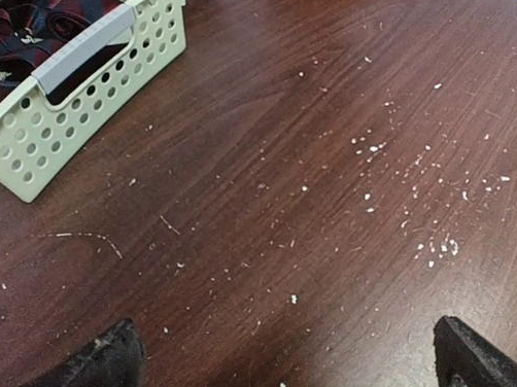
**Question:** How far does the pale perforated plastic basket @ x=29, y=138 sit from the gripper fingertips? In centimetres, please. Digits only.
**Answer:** 20

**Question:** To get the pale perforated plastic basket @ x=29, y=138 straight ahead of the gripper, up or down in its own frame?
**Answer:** up

